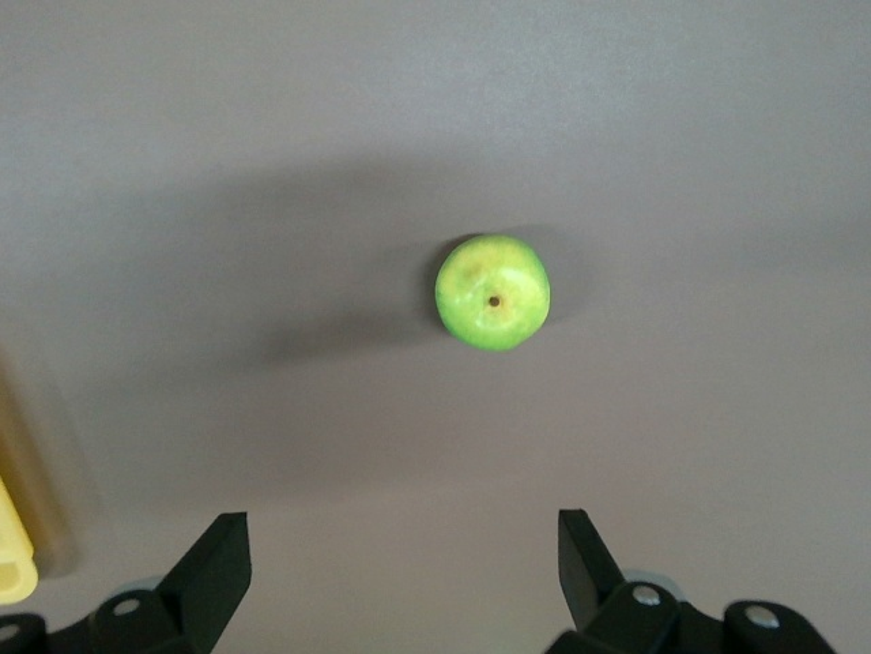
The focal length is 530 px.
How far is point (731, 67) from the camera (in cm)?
36.3
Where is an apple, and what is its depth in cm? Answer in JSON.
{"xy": [491, 282], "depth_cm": 35.3}
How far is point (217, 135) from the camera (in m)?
0.374
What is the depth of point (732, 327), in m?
0.432
